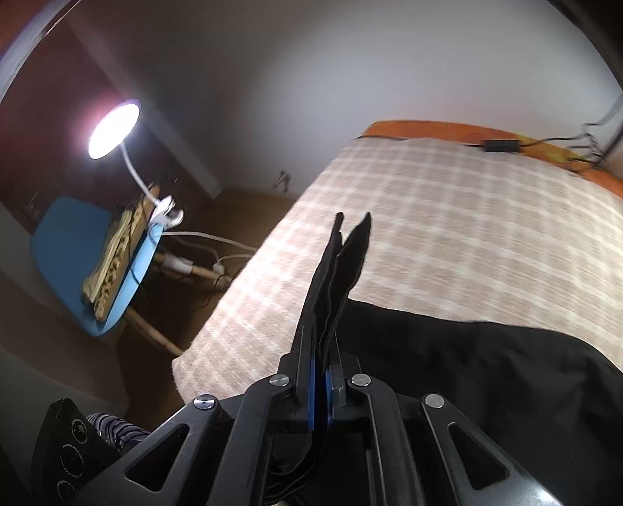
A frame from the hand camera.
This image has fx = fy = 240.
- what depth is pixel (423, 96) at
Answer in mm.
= 315
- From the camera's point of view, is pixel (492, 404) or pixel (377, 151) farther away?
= pixel (377, 151)
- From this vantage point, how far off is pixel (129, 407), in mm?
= 893
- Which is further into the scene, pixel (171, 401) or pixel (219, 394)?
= pixel (171, 401)
